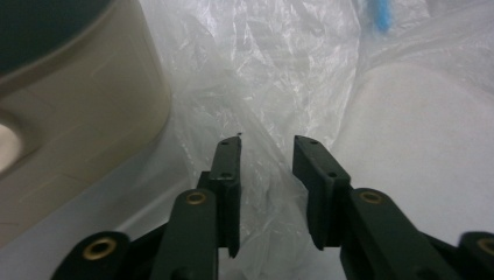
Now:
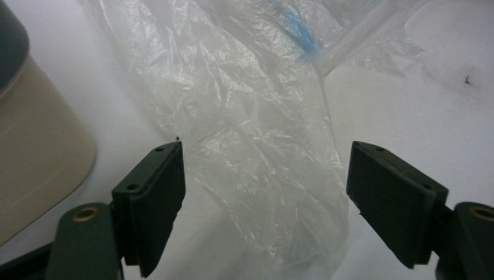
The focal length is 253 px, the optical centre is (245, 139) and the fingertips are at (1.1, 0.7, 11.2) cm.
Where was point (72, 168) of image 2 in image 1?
[153, 118]
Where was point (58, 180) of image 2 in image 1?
[138, 133]
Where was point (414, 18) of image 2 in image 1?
out of view
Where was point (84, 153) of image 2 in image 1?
[163, 104]
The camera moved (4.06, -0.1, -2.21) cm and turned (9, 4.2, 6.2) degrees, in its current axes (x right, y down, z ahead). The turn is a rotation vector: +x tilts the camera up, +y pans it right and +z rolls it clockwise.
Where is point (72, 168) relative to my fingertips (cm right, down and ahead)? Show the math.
In image 1: (153, 118)
Lens distortion: small
Corrected for the turn = (153, 118) rotated by (-9, -4.2, -6.2) degrees = (132, 169)
Parallax in x = 132 - 72 = 60 px
Pixels from centre = 132 - 245 = -113 px
Depth = (focal length * move right - pixels from centre * move ahead) / parallax = (253 * 4.06 - (-113) * (-2.21)) / 60 = (1027.18 - 249.73) / 60 = 777.45 / 60 = 13.0 cm
Right of the camera = (x - centre x) * depth / focal length = (72 - 245) * 13.0 / 253 = -8.9 cm
Down from the camera = (y - centre y) * depth / focal length = (168 - 139) * 13.0 / 253 = 1.5 cm
From the fingertips = (right, down, depth) - fingertips = (-8.9, 1.5, 13.0) - (1.1, 0.7, 11.2) = (-10.0, 0.8, 1.8) cm
Between the fingers? no
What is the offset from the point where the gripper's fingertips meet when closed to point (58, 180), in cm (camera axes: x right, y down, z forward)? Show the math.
In image 1: (138, 133)
Lens distortion: small
Corrected for the turn = (138, 133) rotated by (-9, -4.2, -6.2) degrees = (116, 187)
Parallax in x = 116 - 58 = 58 px
Pixels from centre = 116 - 245 = -129 px
Depth = (focal length * move right - pixels from centre * move ahead) / parallax = (253 * 4.06 - (-129) * (-2.21)) / 58 = (1027.18 - 285.09) / 58 = 742.09 / 58 = 12.8 cm
Right of the camera = (x - centre x) * depth / focal length = (58 - 245) * 12.8 / 253 = -9.5 cm
Down from the camera = (y - centre y) * depth / focal length = (180 - 139) * 12.8 / 253 = 2.1 cm
From the fingertips = (right, down, depth) - fingertips = (-9.5, 2.1, 12.8) - (1.1, 0.7, 11.2) = (-10.6, 1.4, 1.6) cm
Between the fingers? no
